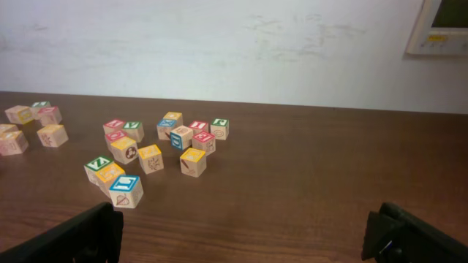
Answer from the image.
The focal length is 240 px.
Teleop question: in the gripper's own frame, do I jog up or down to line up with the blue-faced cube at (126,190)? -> Shift down.
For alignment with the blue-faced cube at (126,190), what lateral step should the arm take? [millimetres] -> It comes to 135 mm to the left.
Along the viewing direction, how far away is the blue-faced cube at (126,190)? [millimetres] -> Looks like 300 mm.
